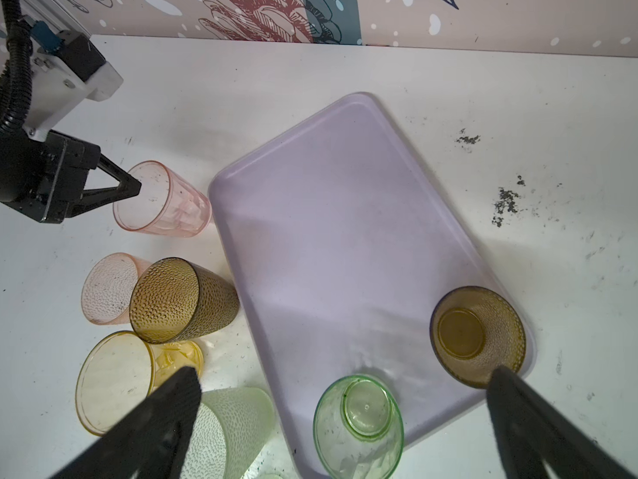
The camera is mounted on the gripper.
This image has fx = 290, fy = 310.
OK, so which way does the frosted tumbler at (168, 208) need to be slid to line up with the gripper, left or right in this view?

right

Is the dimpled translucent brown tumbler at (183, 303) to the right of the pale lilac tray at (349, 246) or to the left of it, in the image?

left

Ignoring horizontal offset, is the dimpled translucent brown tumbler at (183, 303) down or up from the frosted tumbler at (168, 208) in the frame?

down

